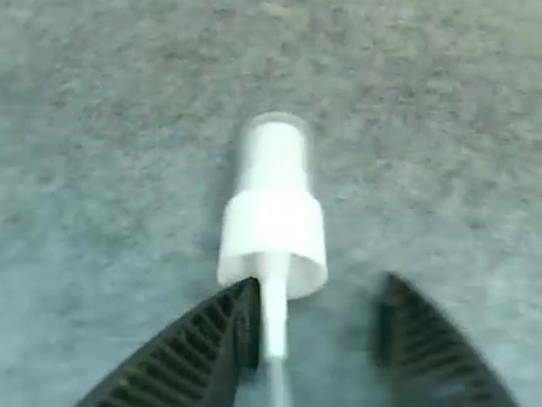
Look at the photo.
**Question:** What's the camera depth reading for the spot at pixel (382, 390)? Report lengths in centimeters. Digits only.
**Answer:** 10.6

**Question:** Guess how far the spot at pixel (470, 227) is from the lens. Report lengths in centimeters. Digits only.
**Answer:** 12.1

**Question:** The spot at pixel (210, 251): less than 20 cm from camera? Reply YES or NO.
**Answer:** YES.

